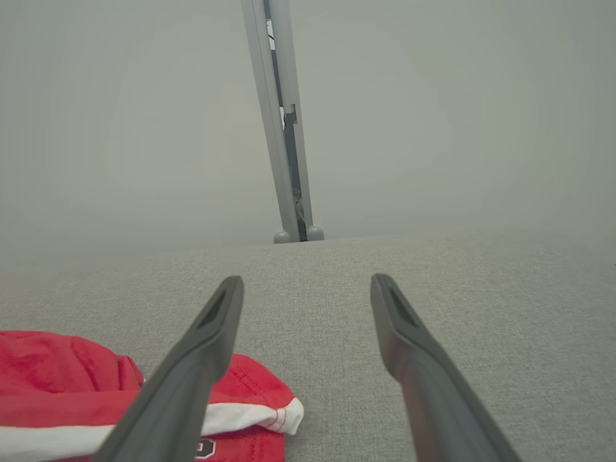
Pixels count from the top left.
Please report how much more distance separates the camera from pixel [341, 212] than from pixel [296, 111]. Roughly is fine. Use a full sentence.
Seen from the camera, pixel [341, 212] lies further off than pixel [296, 111] by about 10 centimetres.
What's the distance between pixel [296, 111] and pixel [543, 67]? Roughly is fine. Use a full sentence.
The actual distance between pixel [296, 111] and pixel [543, 67] is close to 45 centimetres.
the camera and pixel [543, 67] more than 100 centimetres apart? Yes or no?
No
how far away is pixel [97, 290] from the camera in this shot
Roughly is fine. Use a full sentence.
The estimated depth of pixel [97, 290] from the camera is 37 centimetres.
